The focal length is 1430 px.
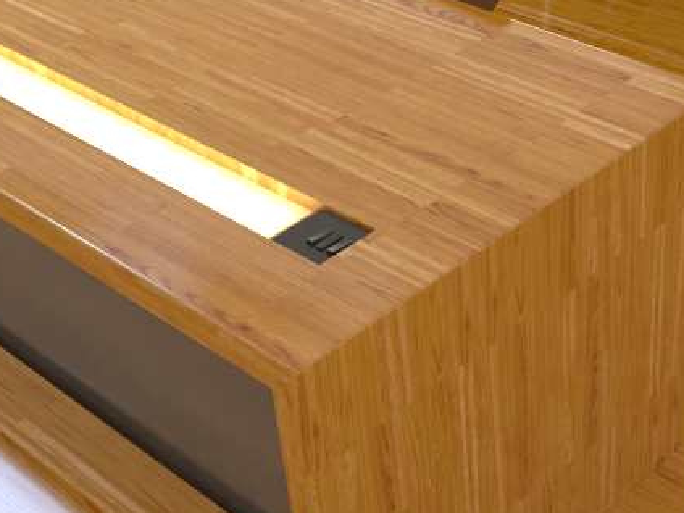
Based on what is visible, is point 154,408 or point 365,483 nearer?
point 365,483

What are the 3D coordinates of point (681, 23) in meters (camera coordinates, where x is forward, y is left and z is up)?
(3.36, -0.80, 0.55)

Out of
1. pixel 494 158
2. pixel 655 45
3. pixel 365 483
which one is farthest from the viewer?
pixel 655 45

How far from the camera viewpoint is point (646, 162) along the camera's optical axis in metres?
1.81

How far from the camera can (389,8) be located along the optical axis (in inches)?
85.3

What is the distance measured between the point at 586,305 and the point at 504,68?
363mm

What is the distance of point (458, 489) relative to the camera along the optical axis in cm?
178

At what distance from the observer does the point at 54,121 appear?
2.01 meters

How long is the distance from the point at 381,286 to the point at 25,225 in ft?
1.67

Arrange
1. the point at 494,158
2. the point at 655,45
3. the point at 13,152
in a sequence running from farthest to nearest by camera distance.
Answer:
1. the point at 655,45
2. the point at 13,152
3. the point at 494,158

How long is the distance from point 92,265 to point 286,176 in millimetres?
264

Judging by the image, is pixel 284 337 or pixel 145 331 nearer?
pixel 284 337

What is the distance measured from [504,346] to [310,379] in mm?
334

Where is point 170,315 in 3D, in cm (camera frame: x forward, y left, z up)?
(163, 20, -7)

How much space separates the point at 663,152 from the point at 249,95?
57 cm

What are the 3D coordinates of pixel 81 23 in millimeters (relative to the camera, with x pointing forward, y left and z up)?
(2222, 404, 361)

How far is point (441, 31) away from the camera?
6.85ft

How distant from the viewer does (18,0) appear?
2.32 meters

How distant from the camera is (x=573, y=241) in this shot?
1758mm

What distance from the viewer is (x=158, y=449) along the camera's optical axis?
6.12ft

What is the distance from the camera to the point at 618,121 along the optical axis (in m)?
1.83

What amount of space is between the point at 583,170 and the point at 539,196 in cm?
8

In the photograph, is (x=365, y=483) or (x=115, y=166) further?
(x=115, y=166)
